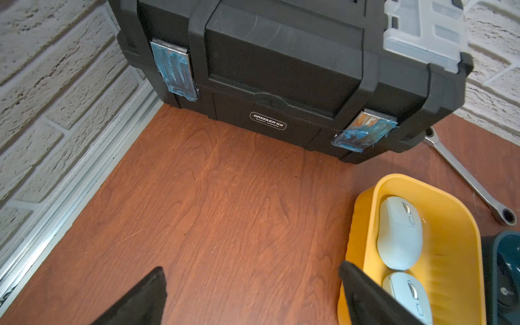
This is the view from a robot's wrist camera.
Say the depth of the yellow box near (450,214).
About 286 mm
is the yellow box near (450,214) more right than the gripper fingers
Yes
